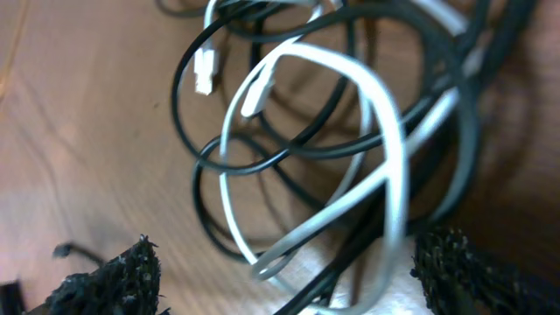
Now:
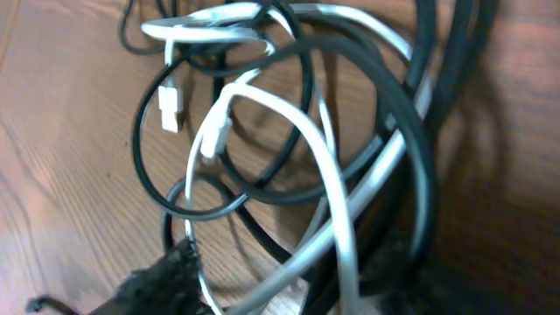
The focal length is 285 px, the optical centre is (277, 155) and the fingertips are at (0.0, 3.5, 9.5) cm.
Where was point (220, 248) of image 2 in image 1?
[250, 205]
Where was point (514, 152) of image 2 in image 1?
[543, 124]
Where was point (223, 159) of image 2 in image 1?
[261, 119]
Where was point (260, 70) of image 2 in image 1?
[302, 37]
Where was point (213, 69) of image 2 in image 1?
[251, 35]
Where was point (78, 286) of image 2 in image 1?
[104, 236]
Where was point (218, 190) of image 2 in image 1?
[252, 149]
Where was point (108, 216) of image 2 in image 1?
[135, 173]
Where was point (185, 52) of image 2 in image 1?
[225, 16]
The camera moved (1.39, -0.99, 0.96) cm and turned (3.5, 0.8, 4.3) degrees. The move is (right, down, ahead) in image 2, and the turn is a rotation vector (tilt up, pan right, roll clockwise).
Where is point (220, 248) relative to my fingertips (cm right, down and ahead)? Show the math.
Match in image 1: (250, 205)
Lens distortion: small
Without the rotation = (250, 205) rotated by (-3.5, -0.8, -4.3) degrees = (250, 225)
Disparity in x = 250 − 220 = 30 px
Pixels from centre = 250 − 277 = -27 px
Depth = (focal length × move right − pixels from centre × move ahead) ÷ disparity = (285 × 1.39 − (-27) × 0.96) ÷ 30 = (396.15 − (-25.92)) ÷ 30 = 422.07 ÷ 30 = 14.1 cm
Right of the camera = (x − centre x) × depth ÷ focal length = (220 − 277) × 14.1 ÷ 285 = -2.8 cm
Down from the camera = (y − centre y) × depth ÷ focal length = (248 − 155) × 14.1 ÷ 285 = 4.6 cm
Offset = (right, down, depth) − fingertips = (-2.8, 4.6, 14.1) − (0.0, 3.5, 9.5) = (-2.8, 1.1, 4.6) cm
Would closing now pinch that exact spot? no
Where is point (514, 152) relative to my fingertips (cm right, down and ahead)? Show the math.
Match in image 1: (543, 124)
Lens distortion: small
Without the rotation = (543, 124) rotated by (-3.5, -0.8, -4.3) degrees = (532, 123)
Disparity in y = 123 − 152 = -29 px
Pixels from centre = 123 − 155 = -32 px
Depth = (focal length × move down − pixels from centre × move ahead) ÷ disparity = (285 × (-0.99) − (-32) × 0.96) ÷ (-29) = (-282.15 − (-30.72)) ÷ (-29) = -251.43 ÷ (-29) = 8.7 cm
Right of the camera = (x − centre x) × depth ÷ focal length = (514 − 277) × 8.7 ÷ 285 = 7.2 cm
Down from the camera = (y − centre y) × depth ÷ focal length = (152 − 155) × 8.7 ÷ 285 = -0.1 cm
Offset = (right, down, depth) − fingertips = (7.2, -0.1, 8.7) − (0.0, 3.5, 9.5) = (7.2, -3.6, -0.8) cm
Would closing now pinch that exact spot? no
